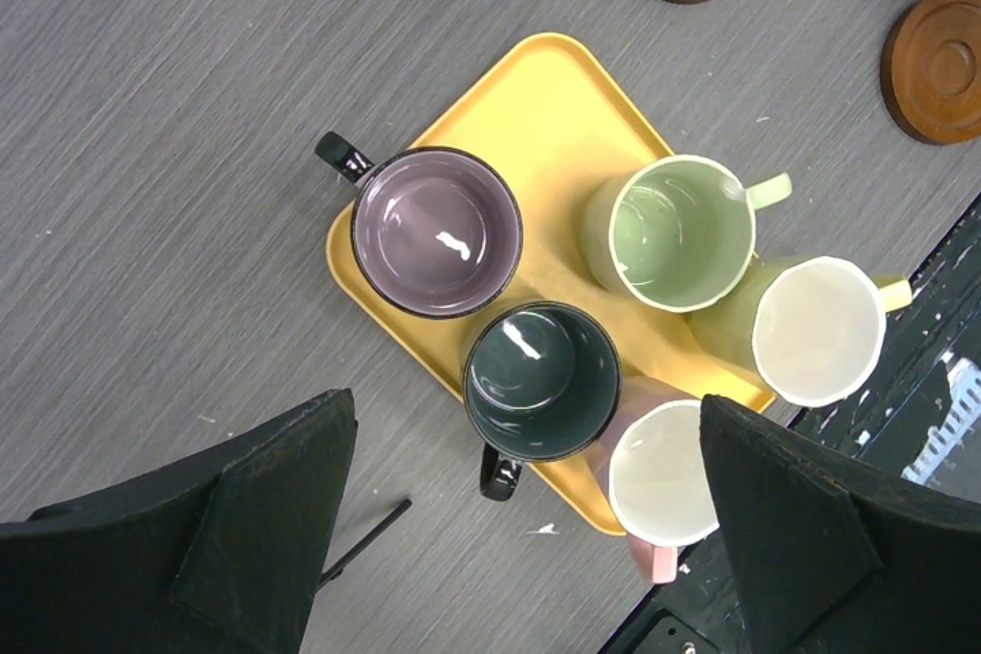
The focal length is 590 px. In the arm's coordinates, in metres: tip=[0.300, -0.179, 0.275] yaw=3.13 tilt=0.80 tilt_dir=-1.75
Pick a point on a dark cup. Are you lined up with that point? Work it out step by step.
Dark cup: at (541, 364)
Spot straight below the gripper: (478, 336)
Offset right in the image ~ 0.048 m
Offset up in the image ~ -0.027 m
Image right, in the arm's axes = (cos(yaw), sin(yaw)) = (cos(3.13), sin(3.13)) = (-1.000, 0.012)
Image up, in the arm's axes = (-sin(yaw), cos(yaw)) = (-0.012, -1.000)
Move = offset right * image right + offset up * image up = 0.048 * (-1.000, 0.012) + (-0.027) * (-0.012, -1.000) = (-0.048, 0.028) m
New position = tip + move = (0.300, -0.179) + (-0.048, 0.028) = (0.252, -0.151) m
Length of the move = sqrt((-0.048)**2 + 0.028**2) = 0.056 m
Lined up (within 0.02 m)? 0.056 >= 0.02, so no
